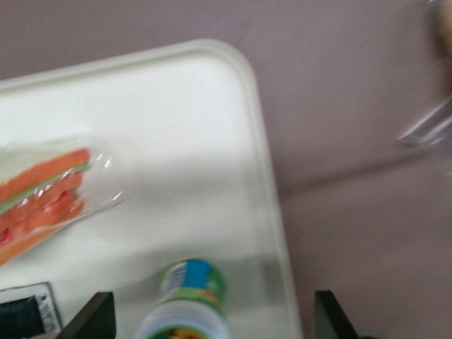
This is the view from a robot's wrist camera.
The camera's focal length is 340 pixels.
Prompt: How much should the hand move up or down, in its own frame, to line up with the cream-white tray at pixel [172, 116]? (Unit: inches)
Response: Up 3.3 inches.

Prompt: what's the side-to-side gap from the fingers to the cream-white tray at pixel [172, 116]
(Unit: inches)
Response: Left 1.5 inches.

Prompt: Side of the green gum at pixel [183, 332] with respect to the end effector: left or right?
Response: Left.

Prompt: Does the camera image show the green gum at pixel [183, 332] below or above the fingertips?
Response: Below.

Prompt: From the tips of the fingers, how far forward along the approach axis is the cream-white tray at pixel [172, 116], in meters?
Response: About 0.099 meters.

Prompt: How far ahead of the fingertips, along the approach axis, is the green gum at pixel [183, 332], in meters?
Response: About 0.022 meters.

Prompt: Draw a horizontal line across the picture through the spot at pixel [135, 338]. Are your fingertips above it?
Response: Yes.

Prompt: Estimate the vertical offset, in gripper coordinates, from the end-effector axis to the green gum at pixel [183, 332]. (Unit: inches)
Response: Down 1.3 inches.

